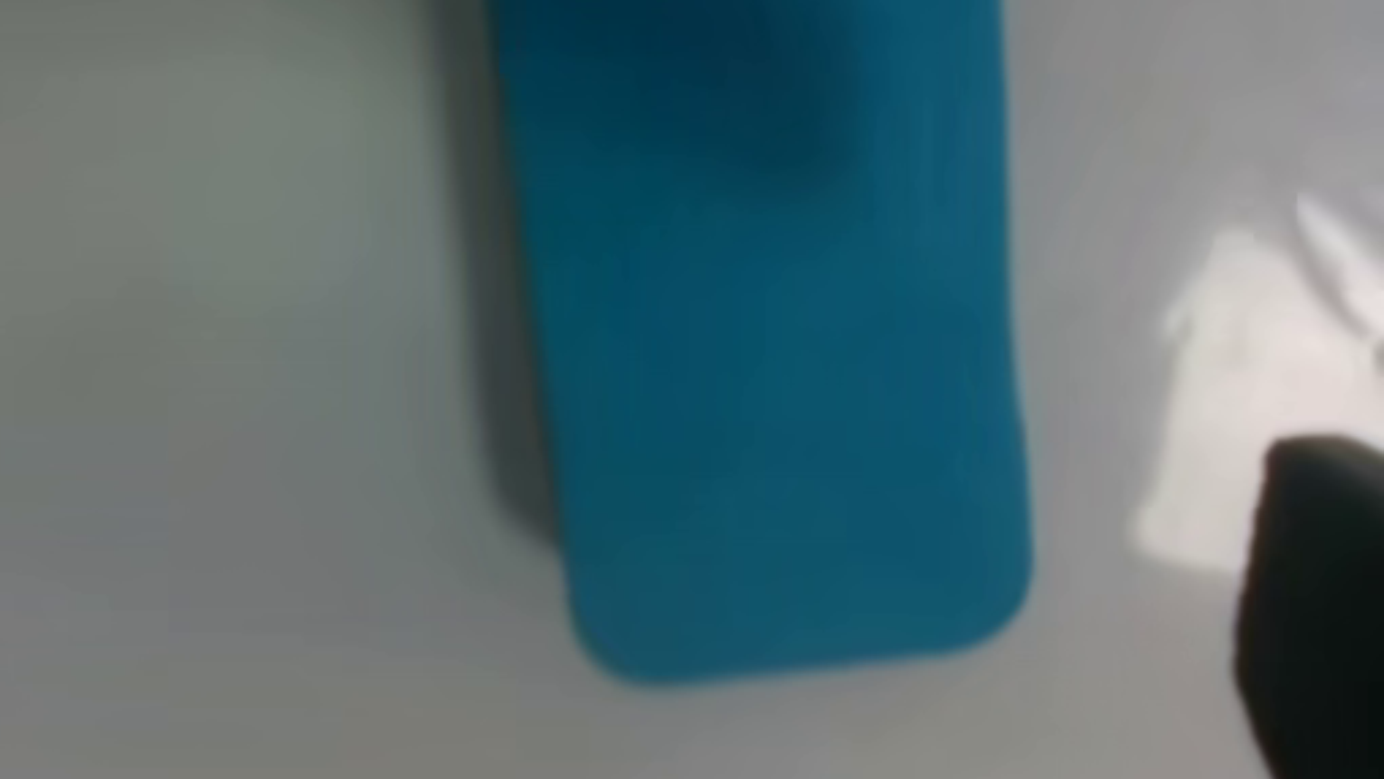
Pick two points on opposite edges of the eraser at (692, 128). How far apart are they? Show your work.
Physical span ≈ 5.1 cm
Opposite edges: (508, 151), (1006, 89)
Span in the image = √((1006 - 508)² + (151 - 89)²) = 502 px
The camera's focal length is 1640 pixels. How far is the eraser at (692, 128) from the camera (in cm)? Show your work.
Distance = focal length × physical span / span in the image = 1640 × 5.1 / 502 = 16.7 cm
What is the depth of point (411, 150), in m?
0.183
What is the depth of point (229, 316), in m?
0.189
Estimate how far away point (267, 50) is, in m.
0.180
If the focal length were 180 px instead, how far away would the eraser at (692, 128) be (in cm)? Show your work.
Distance = focal length × physical span / span in the image = 180 × 5.1 / 502 = 1.8 cm
